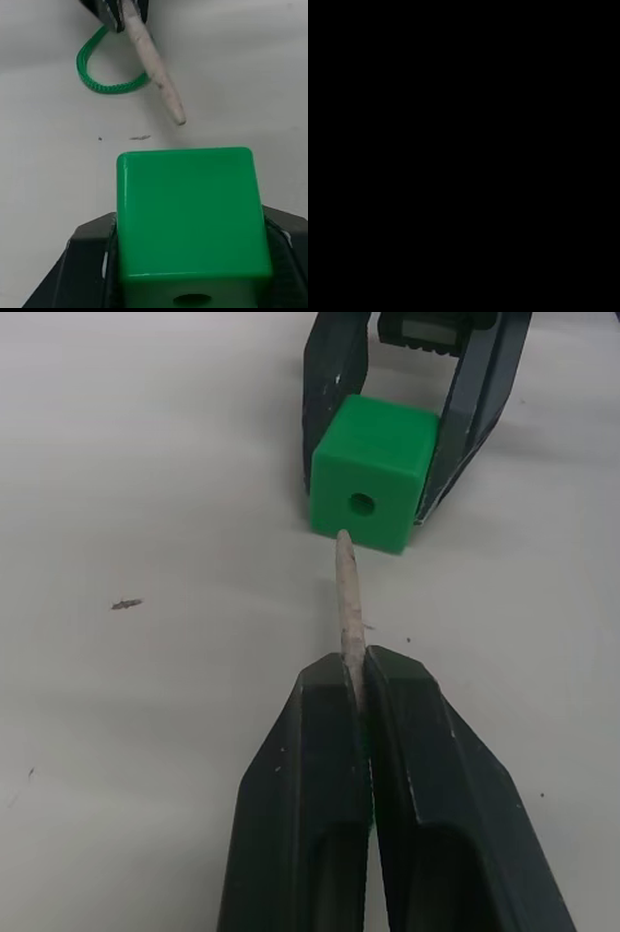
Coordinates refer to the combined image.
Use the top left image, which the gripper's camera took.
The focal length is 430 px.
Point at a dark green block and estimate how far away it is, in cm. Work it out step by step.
Position in the image: (190, 222)
Opposite edges: (119, 240), (265, 232)
Apparent size = sqrt((265 - 119)^2 + (240 - 232)^2) = 146 px
Real size ≈ 2.7 cm
Distance from the camera = focal length * real size / apparent size = 430 * 2.7 / 146 = 8.0 cm
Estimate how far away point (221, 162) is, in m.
0.086
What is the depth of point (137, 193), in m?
0.083
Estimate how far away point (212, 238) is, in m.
0.077
